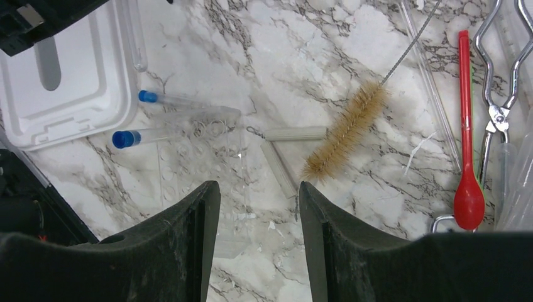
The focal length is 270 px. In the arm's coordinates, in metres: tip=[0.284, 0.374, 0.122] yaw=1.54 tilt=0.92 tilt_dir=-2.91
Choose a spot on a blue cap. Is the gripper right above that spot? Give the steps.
Blue cap: at (126, 138)
Going straight down, the gripper lands at: (300, 174)
Offset right in the image ≈ -0.110 m
Offset up in the image ≈ 0.031 m
Image right, in the arm's axes = (cos(yaw), sin(yaw)) = (cos(1.54), sin(1.54)) = (0.031, 1.000)
Image up, in the arm's axes = (-sin(yaw), cos(yaw)) = (-1.000, 0.031)
Move = offset right × image right + offset up × image up = -0.110 × (0.031, 1.000) + 0.031 × (-1.000, 0.031) = (-0.034, -0.109) m
New position = tip + move = (0.284, 0.374) + (-0.034, -0.109) = (0.250, 0.265) m
Length of the move = √((-0.034)² + (-0.109)²) = 0.114 m
Lined up (within 0.02 m)? 0.114 ≥ 0.02, so no
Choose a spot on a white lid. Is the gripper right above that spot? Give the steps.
White lid: at (85, 107)
Going straight down, the gripper lands at: (300, 174)
Offset right in the image ≈ -0.247 m
Offset up in the image ≈ 0.074 m
Image right, in the arm's axes = (cos(yaw), sin(yaw)) = (cos(1.54), sin(1.54)) = (0.031, 1.000)
Image up, in the arm's axes = (-sin(yaw), cos(yaw)) = (-1.000, 0.031)
Move = offset right × image right + offset up × image up = -0.247 × (0.031, 1.000) + 0.074 × (-1.000, 0.031) = (-0.082, -0.245) m
New position = tip + move = (0.284, 0.374) + (-0.082, -0.245) = (0.202, 0.129) m
Length of the move = √((-0.082)² + (-0.245)²) = 0.258 m
Lined up (within 0.02 m)? 0.258 ≥ 0.02, so no
